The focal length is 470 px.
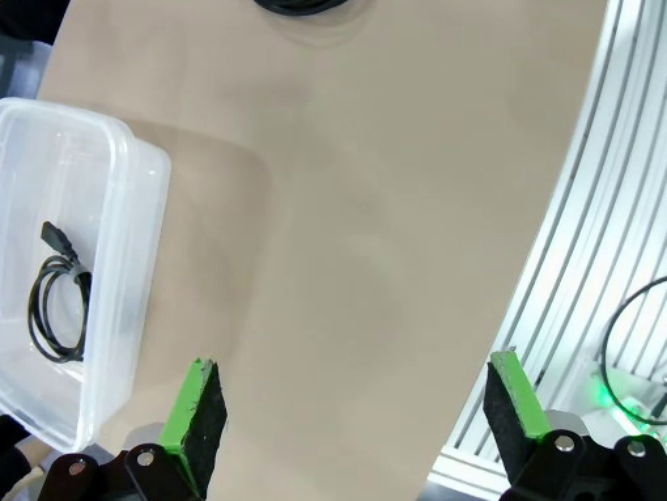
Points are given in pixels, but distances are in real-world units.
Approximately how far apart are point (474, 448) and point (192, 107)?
53.4 cm

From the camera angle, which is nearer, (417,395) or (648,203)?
(417,395)

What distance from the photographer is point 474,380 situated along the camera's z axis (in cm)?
41.5

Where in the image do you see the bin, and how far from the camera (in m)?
(136, 268), 0.428 m

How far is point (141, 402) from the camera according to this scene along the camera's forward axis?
0.504 meters

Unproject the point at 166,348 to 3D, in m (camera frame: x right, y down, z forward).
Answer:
(-0.181, 0.106, 0.487)

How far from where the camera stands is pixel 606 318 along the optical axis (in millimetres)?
517

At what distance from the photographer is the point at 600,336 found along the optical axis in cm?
52.0

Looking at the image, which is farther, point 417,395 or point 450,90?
point 417,395

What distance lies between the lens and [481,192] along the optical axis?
1.308 feet

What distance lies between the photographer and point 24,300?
49.3 cm

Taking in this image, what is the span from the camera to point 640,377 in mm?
511

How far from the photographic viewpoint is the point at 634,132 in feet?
1.592

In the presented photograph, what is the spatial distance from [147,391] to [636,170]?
637mm

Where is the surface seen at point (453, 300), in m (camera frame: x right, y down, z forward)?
(0.107, 0.045, 0.414)

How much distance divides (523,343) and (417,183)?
0.883ft

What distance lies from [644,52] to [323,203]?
44.9cm

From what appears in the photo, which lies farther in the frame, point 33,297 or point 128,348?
point 33,297
